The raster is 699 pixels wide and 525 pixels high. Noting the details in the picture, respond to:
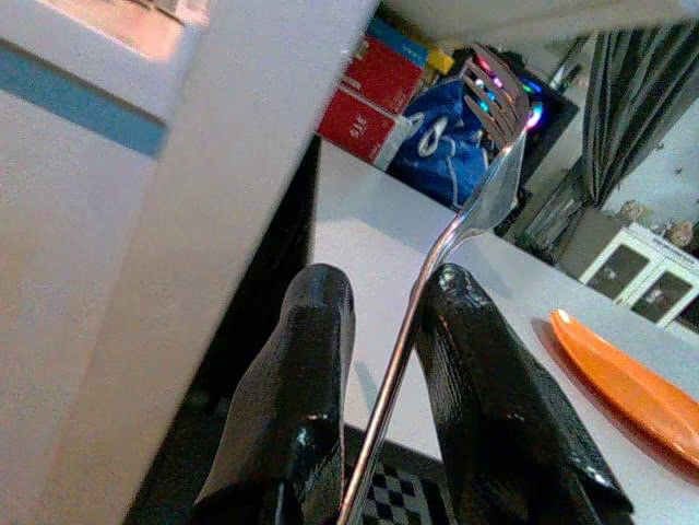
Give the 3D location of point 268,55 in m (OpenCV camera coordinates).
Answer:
(-0.053, -0.138, 0.301)

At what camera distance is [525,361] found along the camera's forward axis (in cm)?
6.8

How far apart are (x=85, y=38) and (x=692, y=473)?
0.591m

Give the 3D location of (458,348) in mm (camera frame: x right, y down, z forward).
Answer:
(18, 14, 71)

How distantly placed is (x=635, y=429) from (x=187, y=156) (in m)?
0.459

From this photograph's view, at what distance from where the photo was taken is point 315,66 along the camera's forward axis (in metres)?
0.303

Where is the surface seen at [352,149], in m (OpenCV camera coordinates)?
(0.012, -0.229, 0.932)

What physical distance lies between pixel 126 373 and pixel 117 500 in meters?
0.195

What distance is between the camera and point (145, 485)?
1.728ft

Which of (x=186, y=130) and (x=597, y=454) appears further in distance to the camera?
(x=186, y=130)

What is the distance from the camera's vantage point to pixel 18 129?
12.95 inches

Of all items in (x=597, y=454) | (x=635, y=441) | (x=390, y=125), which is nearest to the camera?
(x=597, y=454)

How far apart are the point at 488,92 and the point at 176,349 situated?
372 millimetres

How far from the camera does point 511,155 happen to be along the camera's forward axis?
0.104m

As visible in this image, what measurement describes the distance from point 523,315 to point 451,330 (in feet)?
1.649

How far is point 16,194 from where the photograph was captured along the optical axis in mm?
352

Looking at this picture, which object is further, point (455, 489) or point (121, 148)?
point (121, 148)

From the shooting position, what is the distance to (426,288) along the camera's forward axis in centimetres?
9.2

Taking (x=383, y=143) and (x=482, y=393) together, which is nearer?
(x=482, y=393)

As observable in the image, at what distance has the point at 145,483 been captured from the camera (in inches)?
20.55

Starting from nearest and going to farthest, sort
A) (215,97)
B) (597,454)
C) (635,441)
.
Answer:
(597,454) → (215,97) → (635,441)

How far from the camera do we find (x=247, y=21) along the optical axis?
0.960 ft

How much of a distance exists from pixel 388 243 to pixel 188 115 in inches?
10.34
